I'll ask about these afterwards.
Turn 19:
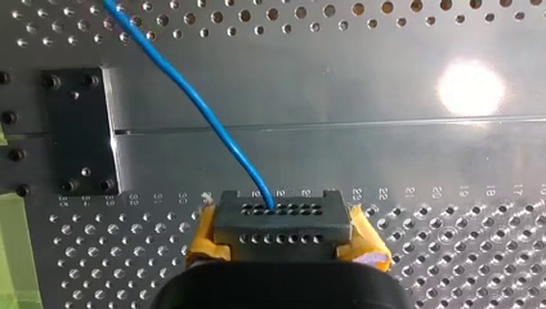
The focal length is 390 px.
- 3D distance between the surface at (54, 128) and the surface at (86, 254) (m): 0.109
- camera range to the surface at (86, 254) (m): 0.330
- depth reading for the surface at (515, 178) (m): 0.292
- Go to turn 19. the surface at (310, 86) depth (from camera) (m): 0.287
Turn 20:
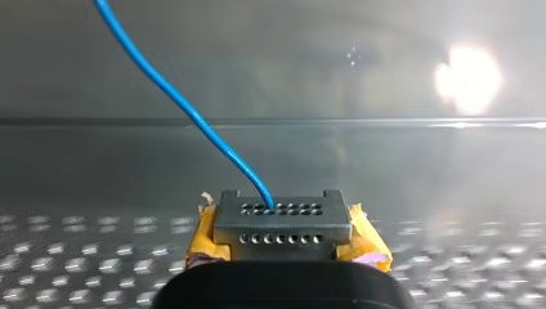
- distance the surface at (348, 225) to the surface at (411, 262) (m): 0.108
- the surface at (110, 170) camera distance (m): 0.203
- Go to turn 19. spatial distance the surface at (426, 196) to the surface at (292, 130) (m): 0.115
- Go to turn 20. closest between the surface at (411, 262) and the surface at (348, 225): surface at (348, 225)
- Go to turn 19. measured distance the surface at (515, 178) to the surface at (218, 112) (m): 0.230
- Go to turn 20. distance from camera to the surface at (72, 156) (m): 0.202
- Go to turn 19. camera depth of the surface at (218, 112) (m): 0.296
